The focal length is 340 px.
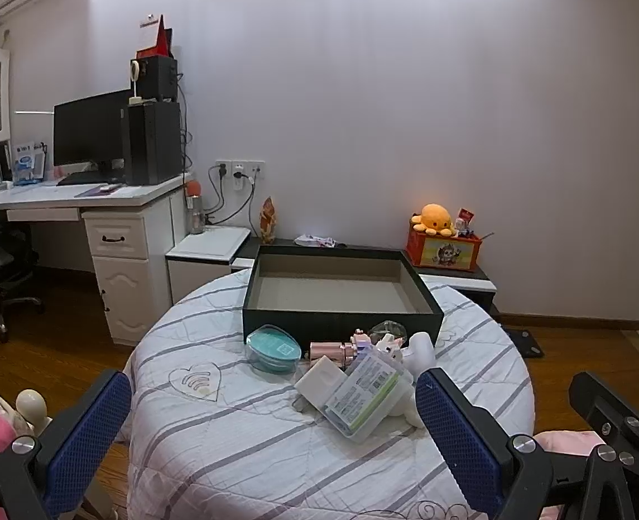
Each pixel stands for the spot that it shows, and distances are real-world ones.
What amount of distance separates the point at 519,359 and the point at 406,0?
1.650 metres

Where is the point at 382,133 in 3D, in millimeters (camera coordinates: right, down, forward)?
(311, -602, 1553)

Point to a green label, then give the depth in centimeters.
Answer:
[364, 396], 31.9 centimeters

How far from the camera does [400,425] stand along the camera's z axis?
33.8cm

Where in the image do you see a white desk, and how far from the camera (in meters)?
[84, 204], 1.144 meters

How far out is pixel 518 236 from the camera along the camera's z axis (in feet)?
5.595

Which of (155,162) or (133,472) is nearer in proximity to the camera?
(133,472)

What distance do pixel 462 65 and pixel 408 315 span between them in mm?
1528

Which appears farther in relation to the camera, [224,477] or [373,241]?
[373,241]

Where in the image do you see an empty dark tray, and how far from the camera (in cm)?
(272,284), 62.1 cm

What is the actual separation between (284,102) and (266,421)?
1.498m

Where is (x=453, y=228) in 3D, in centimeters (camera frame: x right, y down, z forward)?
(64.7, -15.4, 156.2)

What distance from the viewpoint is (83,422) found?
68mm

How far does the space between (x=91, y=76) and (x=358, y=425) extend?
2107mm

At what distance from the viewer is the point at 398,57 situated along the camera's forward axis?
141.0cm

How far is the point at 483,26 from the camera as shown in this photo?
4.307 feet

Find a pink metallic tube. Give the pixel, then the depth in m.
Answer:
(328, 351), 0.398 m

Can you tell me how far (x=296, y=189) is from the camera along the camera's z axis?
65.65 inches

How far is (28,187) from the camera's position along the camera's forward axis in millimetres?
1456

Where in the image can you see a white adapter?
(319,379)

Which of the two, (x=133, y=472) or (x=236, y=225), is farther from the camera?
(x=236, y=225)

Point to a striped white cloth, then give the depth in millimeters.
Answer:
(278, 440), 308 millimeters

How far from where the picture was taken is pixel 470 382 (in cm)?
40.7
